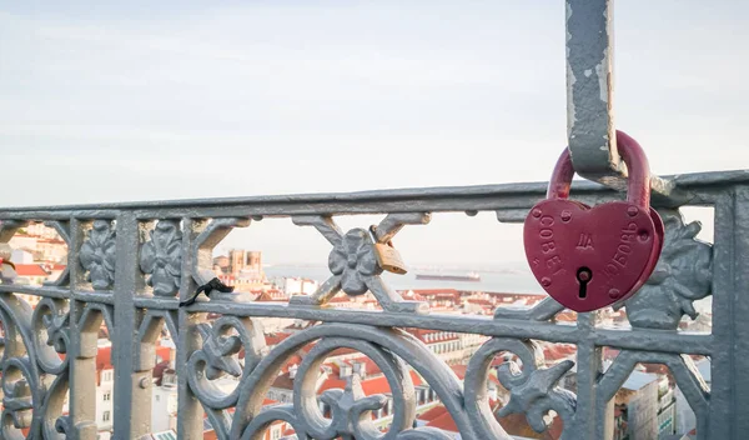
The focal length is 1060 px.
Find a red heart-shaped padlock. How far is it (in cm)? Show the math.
Location: (594, 238)
Edge pixels: (557, 300), (643, 153)
Span in the image = sqrt((643 - 557)**2 + (300 - 153)**2) = 170 px
Real span ~ 9.5 cm
Depth = focal length * real span / span in the image = 1060 * 9.5 / 170 = 59.2 cm
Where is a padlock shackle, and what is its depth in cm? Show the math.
Location: (632, 168)
Edge pixels: (552, 176), (649, 170)
Span in the image = sqrt((649 - 552)**2 + (176 - 170)**2) = 97 px
Real span ~ 5.6 cm
Depth = focal length * real span / span in the image = 1060 * 5.6 / 97 = 61.2 cm
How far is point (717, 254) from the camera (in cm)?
73.1
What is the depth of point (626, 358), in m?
0.765
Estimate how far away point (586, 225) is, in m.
0.592
